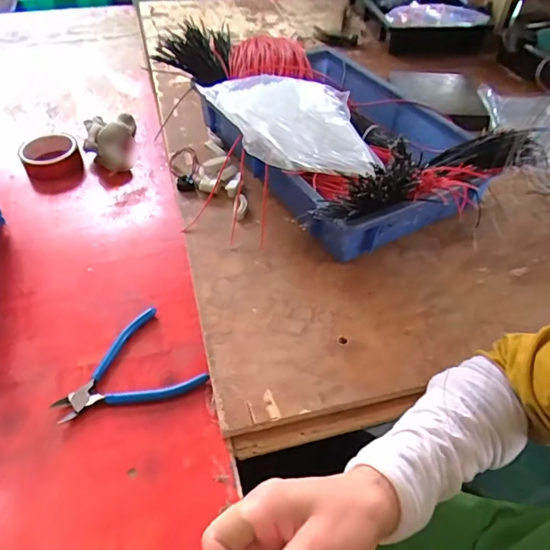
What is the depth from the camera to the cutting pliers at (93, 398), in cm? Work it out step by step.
Opposite edges: (51, 406), (208, 376)
Physical span across the line of sight ≈ 17.1 cm
Span in pixels = √((208 - 51)² + (406 - 376)²) = 160 px
Focal length ≈ 470 px
Depth = focal length · physical span / span in pixels = 470 · 17.1 / 160 = 50.2 cm
